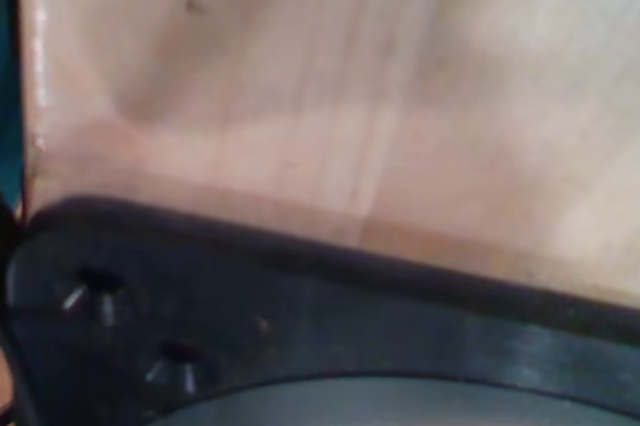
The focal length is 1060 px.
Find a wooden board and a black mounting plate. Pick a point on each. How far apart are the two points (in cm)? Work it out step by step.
Wooden board: at (436, 42), depth ≈ 11.1 cm
Black mounting plate: at (150, 311), depth ≈ 14.6 cm
Offset across the image ≈ 4.3 cm
Depth offset = 14.6 - 11.1 = 3.5 cm
Distance = √(offset across the image² + depth offset²) = √(4.3² + 3.5²) = 5.5 cm
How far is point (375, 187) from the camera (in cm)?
12.8
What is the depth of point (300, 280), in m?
0.135
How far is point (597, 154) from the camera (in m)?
0.118
